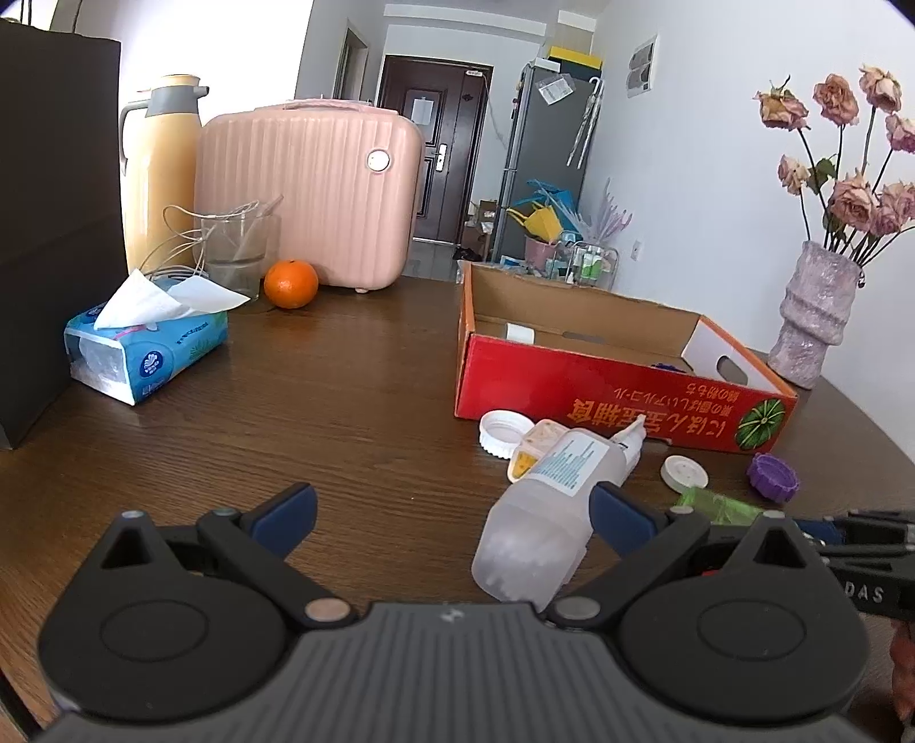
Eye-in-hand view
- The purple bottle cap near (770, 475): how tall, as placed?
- 2.2 centimeters
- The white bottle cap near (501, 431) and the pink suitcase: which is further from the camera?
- the pink suitcase
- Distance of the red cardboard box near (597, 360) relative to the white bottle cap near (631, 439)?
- 6.3 centimeters
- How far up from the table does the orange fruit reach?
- 4.7 centimeters
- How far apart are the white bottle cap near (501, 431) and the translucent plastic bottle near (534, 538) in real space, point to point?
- 13.9 centimeters
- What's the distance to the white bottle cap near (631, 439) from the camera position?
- 28.8 centimeters
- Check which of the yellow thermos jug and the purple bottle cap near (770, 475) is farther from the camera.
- the yellow thermos jug
